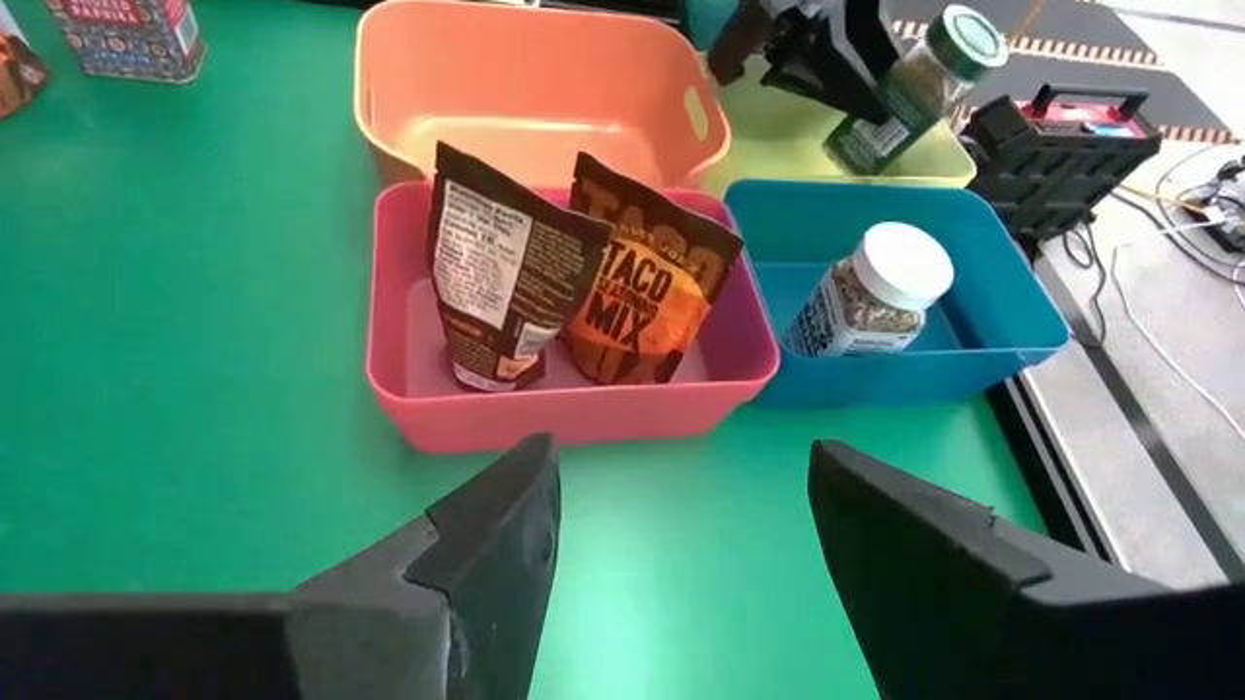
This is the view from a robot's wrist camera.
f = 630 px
Sorting the green cap seen at <965, 41> and the white-capped jar by pixel row counted from the top, largest first, which ends up first in the list: the green cap seen at <965, 41> or the white-capped jar?
the white-capped jar
Suppose the lens faces north horizontally: is the white-capped jar more to the west or east of the image centre?
east
